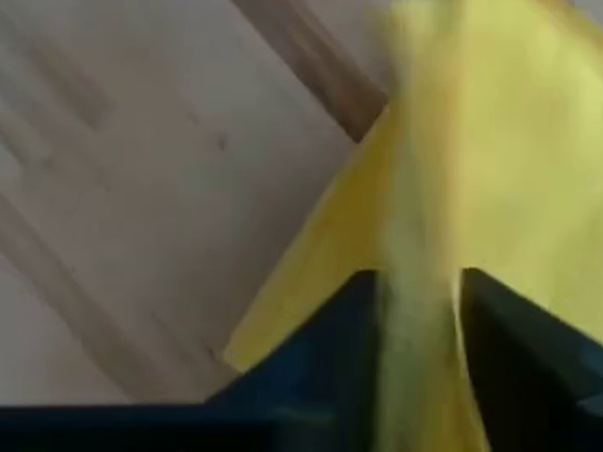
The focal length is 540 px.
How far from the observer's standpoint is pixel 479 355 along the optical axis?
87mm

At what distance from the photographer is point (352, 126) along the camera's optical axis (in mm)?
166

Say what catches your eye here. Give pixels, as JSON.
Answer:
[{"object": "yellow towel", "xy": [413, 298]}]

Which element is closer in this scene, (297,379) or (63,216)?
(297,379)

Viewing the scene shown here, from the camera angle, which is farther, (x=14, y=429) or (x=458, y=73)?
(x=458, y=73)

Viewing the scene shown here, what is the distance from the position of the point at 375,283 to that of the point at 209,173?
0.085m

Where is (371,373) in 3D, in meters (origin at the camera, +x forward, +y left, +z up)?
(0.082, -0.011, -0.022)

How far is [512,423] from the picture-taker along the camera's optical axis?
7.4 cm

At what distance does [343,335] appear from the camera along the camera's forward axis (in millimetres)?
75

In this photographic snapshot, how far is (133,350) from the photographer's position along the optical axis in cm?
16.5

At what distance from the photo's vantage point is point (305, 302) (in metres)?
0.164

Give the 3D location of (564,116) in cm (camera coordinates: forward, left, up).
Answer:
(15.3, -8.0, 3.3)

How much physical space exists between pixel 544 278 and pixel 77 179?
0.140 metres

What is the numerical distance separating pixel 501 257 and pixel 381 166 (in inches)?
1.75

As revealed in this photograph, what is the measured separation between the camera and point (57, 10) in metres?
0.167

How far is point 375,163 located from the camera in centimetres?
16.3

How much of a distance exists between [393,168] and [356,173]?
13 mm

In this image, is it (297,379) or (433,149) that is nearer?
(297,379)
